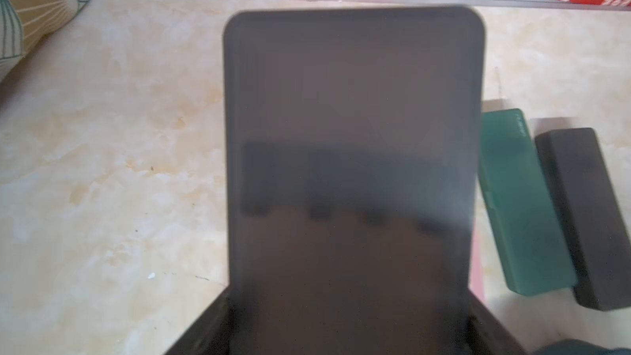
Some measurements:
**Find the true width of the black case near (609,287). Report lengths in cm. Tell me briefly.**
7.0 centimeters or so.

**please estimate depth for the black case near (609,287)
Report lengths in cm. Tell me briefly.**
About 29.2 centimeters.

